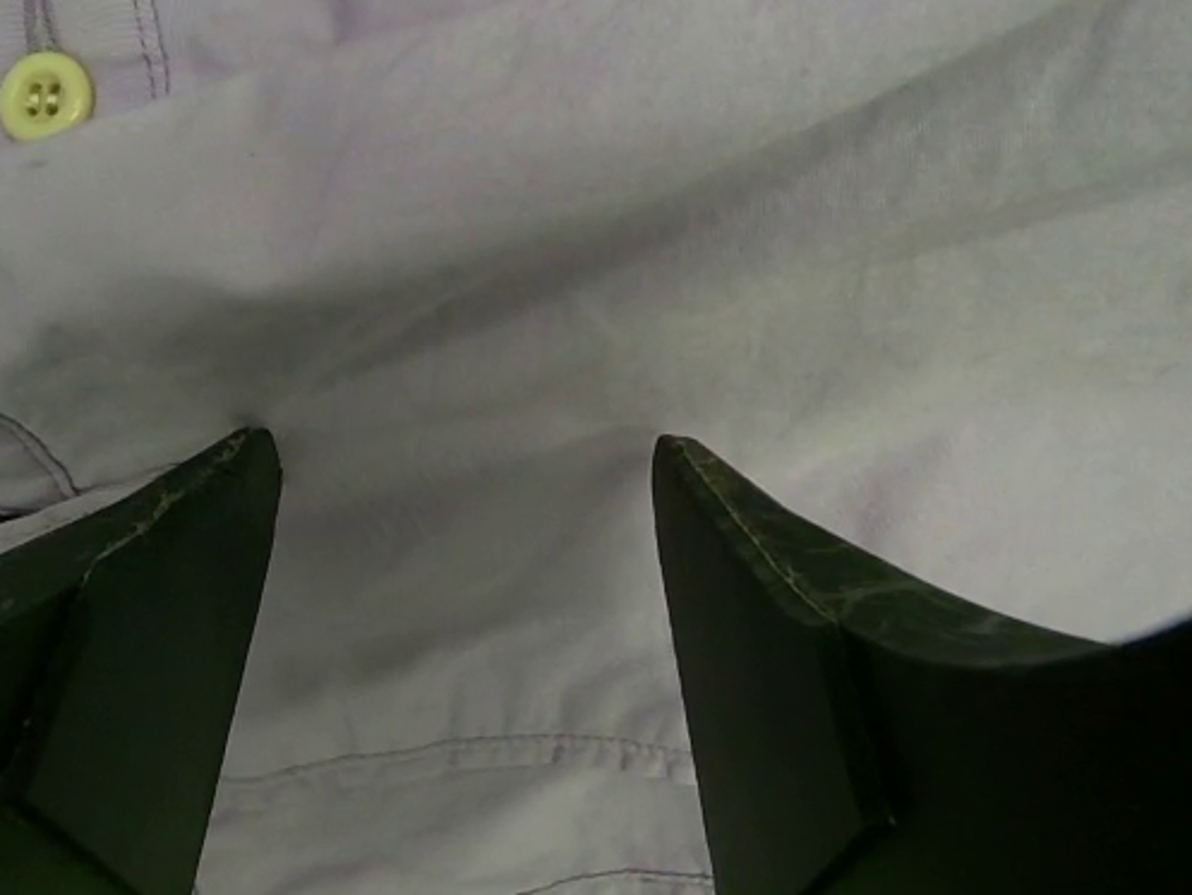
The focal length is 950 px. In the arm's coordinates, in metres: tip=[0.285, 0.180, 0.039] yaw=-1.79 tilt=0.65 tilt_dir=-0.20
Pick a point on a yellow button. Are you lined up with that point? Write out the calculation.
Yellow button: at (44, 94)
Going straight down, the gripper lands at: (463, 445)
Error right in the image ≈ -0.065 m
Error up in the image ≈ 0.056 m
Image right, in the arm's axes = (cos(yaw), sin(yaw)) = (cos(-1.79), sin(-1.79)) = (-0.217, -0.976)
Image up, in the arm's axes = (-sin(yaw), cos(yaw)) = (0.976, -0.217)
Move = error right × image right + error up × image up = -0.065 × (-0.217, -0.976) + 0.056 × (0.976, -0.217) = (0.069, 0.051) m
Goal = tip + move = (0.285, 0.180) + (0.069, 0.051) = (0.354, 0.231) m
Length of the move = √(0.069² + 0.051²) = 0.086 m
Lined up (within 0.02 m)? 0.086 ≥ 0.02, so no
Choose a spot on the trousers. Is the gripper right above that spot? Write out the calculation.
Trousers: at (703, 130)
Going straight down, the gripper lands at: (463, 445)
Error right in the image ≈ 0.035 m
Error up in the image ≈ 0.051 m
Image right, in the arm's axes = (cos(yaw), sin(yaw)) = (cos(-1.79), sin(-1.79)) = (-0.217, -0.976)
Image up, in the arm's axes = (-sin(yaw), cos(yaw)) = (0.976, -0.217)
Move = error right × image right + error up × image up = 0.035 × (-0.217, -0.976) + 0.051 × (0.976, -0.217) = (0.042, -0.045) m
Goal = tip + move = (0.285, 0.180) + (0.042, -0.045) = (0.327, 0.135) m
Length of the move = √(0.042² + (-0.045)²) = 0.062 m
Lined up (within 0.02 m)? 0.062 ≥ 0.02, so no
